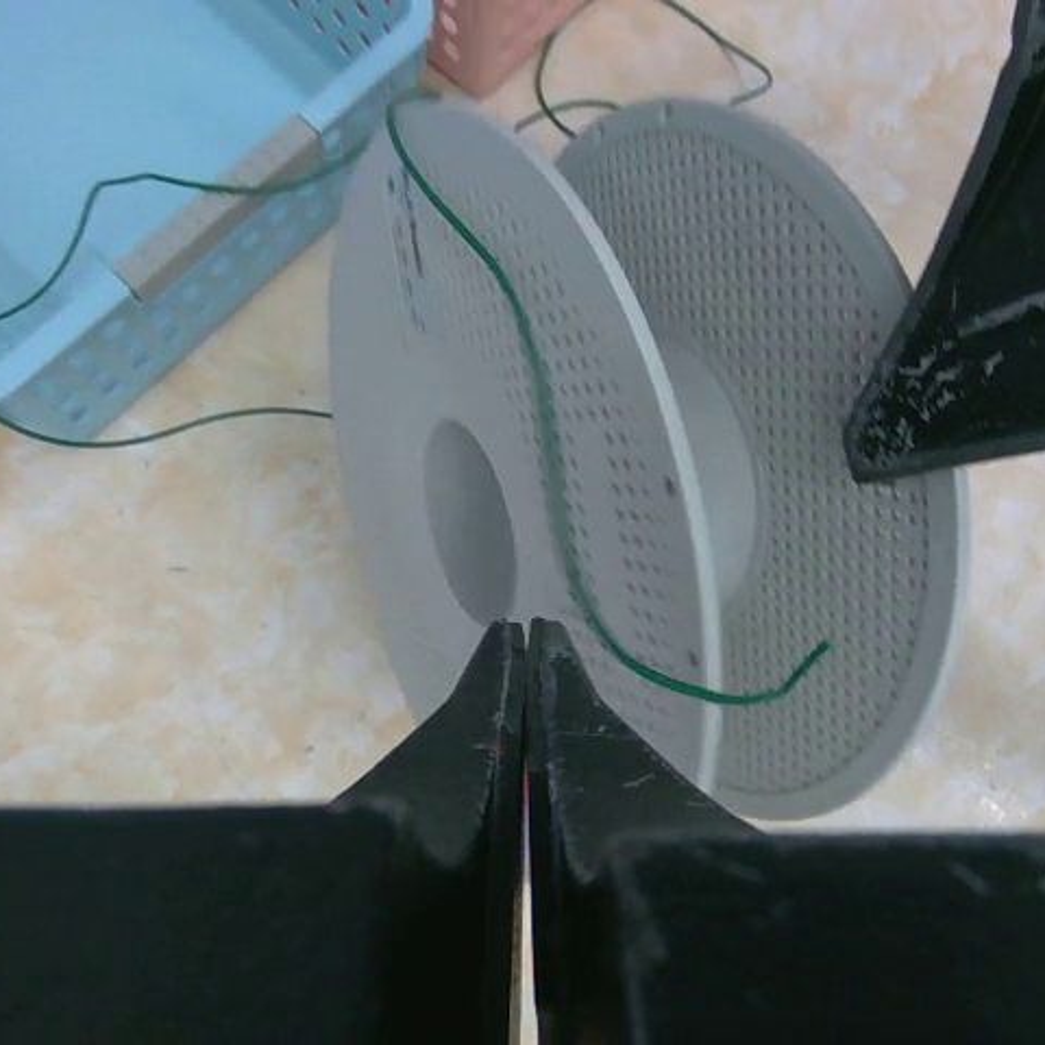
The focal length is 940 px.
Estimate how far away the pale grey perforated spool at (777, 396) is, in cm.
21.4
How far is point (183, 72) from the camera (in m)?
0.400
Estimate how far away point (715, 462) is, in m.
0.231
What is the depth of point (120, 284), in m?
0.291
